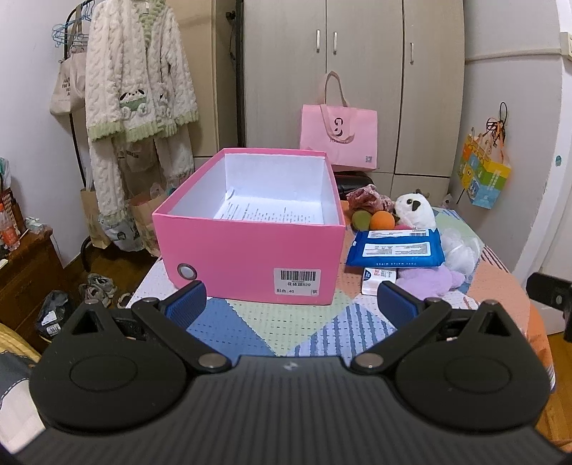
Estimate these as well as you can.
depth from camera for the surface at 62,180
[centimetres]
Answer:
104.4
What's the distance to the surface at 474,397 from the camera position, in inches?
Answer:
1.5
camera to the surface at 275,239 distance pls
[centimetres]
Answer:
26.0
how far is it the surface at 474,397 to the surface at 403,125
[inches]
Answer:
49.6
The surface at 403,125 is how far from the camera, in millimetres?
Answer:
1095
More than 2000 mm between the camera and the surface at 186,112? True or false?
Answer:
False.
